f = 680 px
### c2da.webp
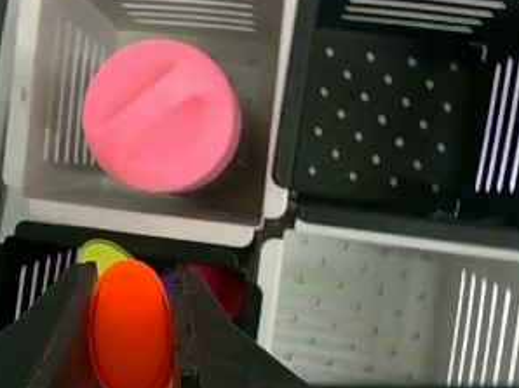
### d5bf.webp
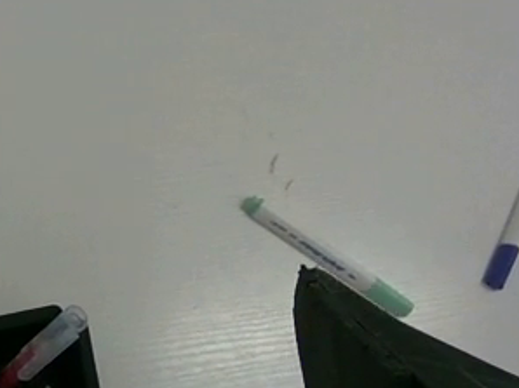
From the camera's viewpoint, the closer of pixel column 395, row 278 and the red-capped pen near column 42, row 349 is the red-capped pen near column 42, row 349.
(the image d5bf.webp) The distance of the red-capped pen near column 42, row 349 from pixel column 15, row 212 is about 0.13 meters.
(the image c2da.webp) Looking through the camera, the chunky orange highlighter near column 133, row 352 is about 0.13 meters away.
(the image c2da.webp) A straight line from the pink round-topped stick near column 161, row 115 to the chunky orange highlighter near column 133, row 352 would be 0.07 meters long.
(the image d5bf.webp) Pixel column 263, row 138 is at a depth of 0.45 meters.
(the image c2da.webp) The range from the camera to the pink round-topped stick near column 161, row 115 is 0.17 meters.
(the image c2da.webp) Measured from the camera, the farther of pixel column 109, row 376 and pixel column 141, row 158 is pixel column 141, row 158.
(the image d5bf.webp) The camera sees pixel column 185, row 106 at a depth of 0.44 meters.
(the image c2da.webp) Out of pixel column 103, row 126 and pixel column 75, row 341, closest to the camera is pixel column 75, row 341.
